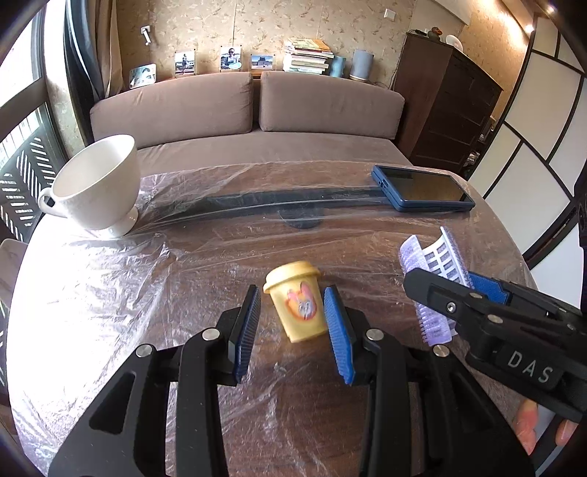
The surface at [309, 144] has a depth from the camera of 111.5 cm.
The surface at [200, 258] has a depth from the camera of 15.9 cm.
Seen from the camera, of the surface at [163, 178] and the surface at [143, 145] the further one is the surface at [143, 145].
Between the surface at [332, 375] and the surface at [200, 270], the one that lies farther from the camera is the surface at [200, 270].
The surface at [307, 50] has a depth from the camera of 95.3 cm.
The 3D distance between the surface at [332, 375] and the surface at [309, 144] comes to 115.5 cm.
